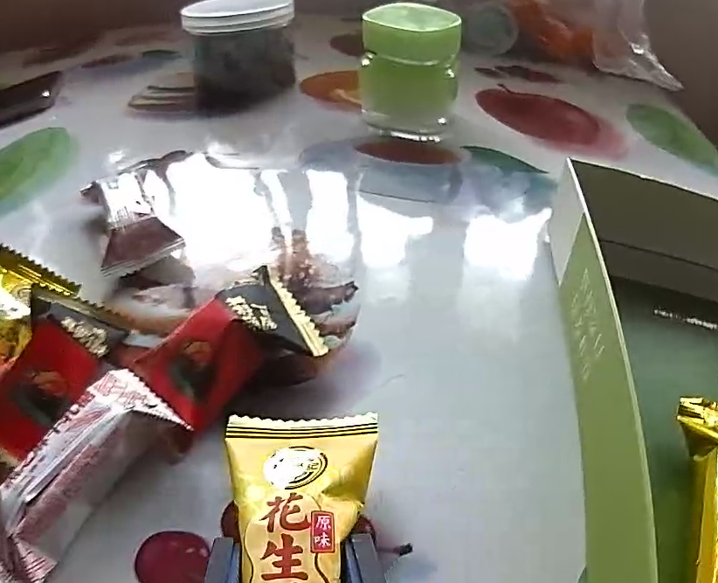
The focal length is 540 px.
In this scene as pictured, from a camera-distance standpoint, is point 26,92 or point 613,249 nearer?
point 613,249

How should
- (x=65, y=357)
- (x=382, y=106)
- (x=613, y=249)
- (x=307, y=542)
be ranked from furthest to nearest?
(x=382, y=106), (x=613, y=249), (x=65, y=357), (x=307, y=542)

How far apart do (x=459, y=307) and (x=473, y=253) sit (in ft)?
0.107

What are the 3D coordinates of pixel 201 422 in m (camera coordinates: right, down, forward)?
(-0.044, 0.036, 0.141)

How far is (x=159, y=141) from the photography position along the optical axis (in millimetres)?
281

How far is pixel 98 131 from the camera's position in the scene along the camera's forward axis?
0.298 meters

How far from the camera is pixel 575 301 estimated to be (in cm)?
17.0

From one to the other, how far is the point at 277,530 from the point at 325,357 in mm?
67

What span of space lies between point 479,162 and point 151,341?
0.602 ft

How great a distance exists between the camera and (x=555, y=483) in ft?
0.451

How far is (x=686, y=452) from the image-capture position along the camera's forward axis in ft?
0.470

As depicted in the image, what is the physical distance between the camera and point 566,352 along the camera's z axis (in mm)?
173

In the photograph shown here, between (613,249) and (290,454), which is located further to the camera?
(613,249)

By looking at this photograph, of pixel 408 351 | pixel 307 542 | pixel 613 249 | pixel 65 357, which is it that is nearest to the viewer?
pixel 307 542

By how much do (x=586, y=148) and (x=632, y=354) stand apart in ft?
0.555

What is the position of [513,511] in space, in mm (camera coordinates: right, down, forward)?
(43, 56, 131)

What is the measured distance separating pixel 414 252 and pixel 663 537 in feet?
0.439

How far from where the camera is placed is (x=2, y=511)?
0.104m

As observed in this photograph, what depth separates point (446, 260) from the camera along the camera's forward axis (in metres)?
0.206

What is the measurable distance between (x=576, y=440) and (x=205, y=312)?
0.117 m

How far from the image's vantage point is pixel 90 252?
0.207 m

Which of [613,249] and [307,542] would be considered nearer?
[307,542]

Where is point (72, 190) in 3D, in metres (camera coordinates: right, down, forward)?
(-0.142, -0.059, 0.246)
